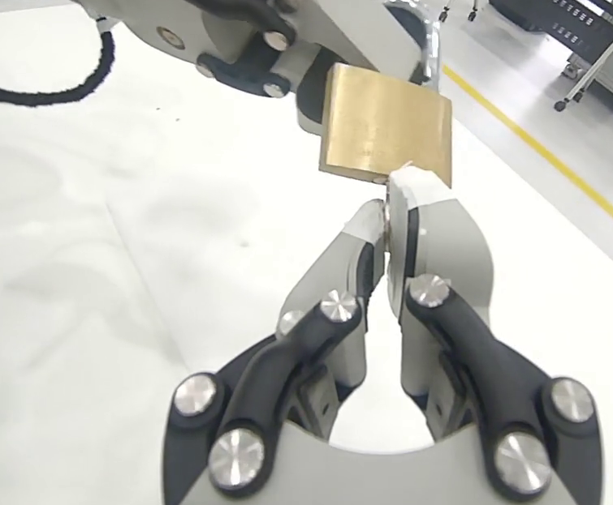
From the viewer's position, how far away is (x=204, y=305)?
299 mm

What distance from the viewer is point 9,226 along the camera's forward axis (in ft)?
0.984

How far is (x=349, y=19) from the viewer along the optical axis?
4.40 inches

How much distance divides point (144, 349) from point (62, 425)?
0.191 ft

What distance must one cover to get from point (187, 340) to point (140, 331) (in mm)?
32

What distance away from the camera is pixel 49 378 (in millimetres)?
259

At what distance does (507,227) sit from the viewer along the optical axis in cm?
41.9

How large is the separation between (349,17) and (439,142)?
5.0cm

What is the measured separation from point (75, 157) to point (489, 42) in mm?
2972

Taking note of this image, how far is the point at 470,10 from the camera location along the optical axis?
2.724 meters

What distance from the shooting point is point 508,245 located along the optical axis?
1.325 ft

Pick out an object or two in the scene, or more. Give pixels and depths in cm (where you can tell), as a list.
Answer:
- lock (386, 123): 12.0 cm
- counter (46, 194): 31.9 cm
- key (377, 178)

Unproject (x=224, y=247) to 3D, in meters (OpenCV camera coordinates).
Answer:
(-0.064, -0.005, 0.327)

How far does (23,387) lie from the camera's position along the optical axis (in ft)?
0.833

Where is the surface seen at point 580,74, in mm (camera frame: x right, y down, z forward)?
(2077, -1333, 2468)

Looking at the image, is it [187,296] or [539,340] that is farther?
[539,340]

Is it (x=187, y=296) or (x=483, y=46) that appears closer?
(x=187, y=296)

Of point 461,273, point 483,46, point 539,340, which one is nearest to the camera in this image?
point 461,273
